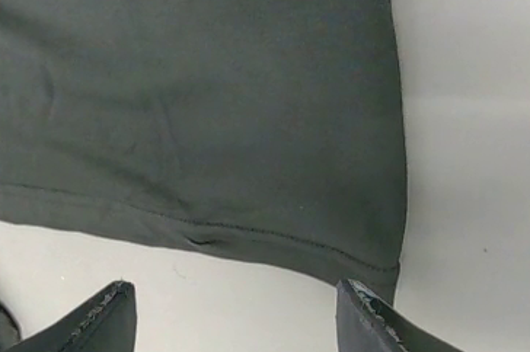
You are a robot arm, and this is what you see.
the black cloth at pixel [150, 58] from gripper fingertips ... 118 millimetres
